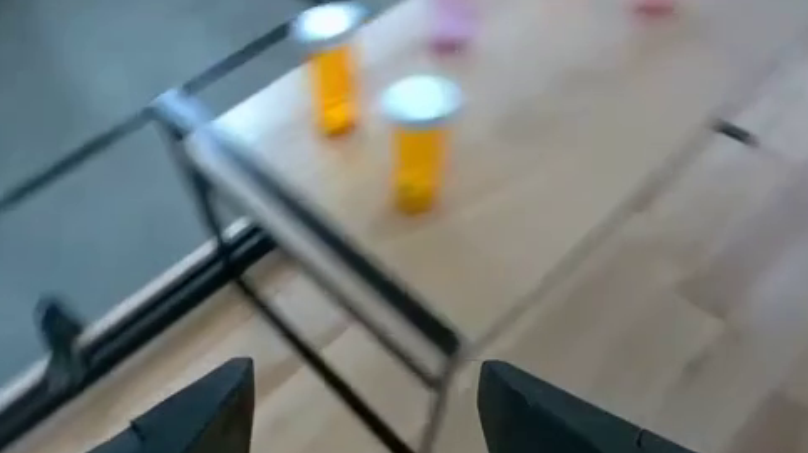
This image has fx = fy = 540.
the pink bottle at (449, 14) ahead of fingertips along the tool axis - 244 mm
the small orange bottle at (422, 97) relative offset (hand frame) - 26 mm to the right; 55 mm up; 128 mm forward
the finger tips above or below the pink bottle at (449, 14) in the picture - below
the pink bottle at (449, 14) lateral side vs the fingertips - right
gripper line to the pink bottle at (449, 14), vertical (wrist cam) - 99 mm up
